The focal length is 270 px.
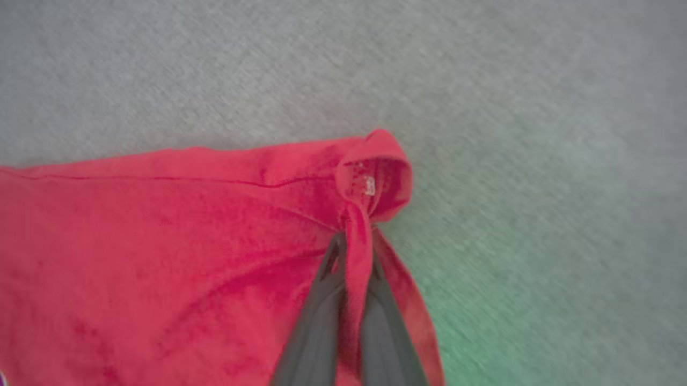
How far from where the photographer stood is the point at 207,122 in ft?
0.396

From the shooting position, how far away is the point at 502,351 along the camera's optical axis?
109 mm

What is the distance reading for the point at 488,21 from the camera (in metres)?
0.113

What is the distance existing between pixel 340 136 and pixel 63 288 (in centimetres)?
15.3

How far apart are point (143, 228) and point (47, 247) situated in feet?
0.177

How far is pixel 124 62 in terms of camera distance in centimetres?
12.6

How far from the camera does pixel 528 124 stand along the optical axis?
0.361 feet

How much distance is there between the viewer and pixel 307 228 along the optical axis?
11.5 centimetres

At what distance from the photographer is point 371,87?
0.374ft

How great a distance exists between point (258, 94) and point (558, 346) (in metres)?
0.168

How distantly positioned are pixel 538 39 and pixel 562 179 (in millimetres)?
61

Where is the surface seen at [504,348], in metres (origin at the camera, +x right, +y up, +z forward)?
(0.067, -0.065, 0.108)

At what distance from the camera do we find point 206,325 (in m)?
0.120

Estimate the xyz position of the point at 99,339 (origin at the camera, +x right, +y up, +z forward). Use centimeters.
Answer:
(-11.7, -7.0, 12.1)

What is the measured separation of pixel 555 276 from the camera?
4.23 inches

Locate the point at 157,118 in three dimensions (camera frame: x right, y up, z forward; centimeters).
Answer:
(-8.7, 3.5, 12.4)

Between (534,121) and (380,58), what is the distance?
7.0cm

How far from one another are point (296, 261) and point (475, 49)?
0.120 metres

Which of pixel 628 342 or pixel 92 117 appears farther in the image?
pixel 92 117
